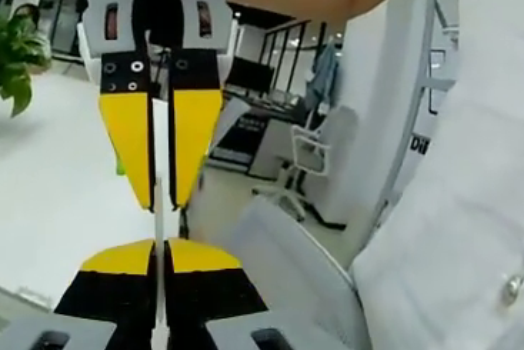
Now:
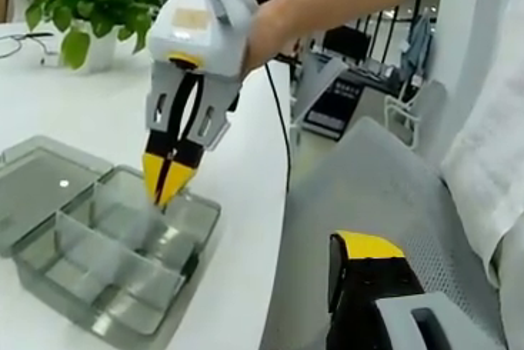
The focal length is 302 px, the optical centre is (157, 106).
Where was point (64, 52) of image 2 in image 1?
out of view
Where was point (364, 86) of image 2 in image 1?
[269, 118]
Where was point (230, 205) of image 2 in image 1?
hidden
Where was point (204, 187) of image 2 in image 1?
hidden
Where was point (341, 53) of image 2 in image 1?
[245, 87]
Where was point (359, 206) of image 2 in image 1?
hidden
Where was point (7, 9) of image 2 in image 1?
out of view
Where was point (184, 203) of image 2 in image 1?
hidden
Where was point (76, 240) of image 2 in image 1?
out of view
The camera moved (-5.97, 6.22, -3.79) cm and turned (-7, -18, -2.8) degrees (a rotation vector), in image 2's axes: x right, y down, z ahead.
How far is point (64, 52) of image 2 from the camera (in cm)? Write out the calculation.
Match in image 1: out of view, so can't triangulate
Estimated depth ≈ 65.9 cm
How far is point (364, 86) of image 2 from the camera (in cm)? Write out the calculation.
Match in image 1: (269, 118)
Lens distortion: too large to triangulate
Estimated depth ≈ 242.1 cm
